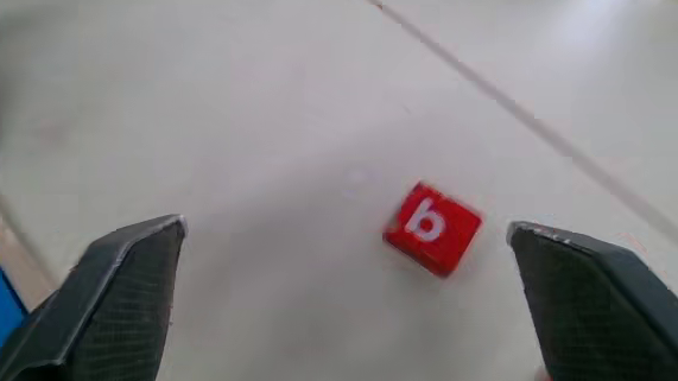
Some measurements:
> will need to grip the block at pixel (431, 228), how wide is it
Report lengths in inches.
1.2 inches
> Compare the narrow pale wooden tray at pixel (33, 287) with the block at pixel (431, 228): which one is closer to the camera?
The narrow pale wooden tray
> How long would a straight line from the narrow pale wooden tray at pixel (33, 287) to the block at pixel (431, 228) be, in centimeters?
14.5 centimeters
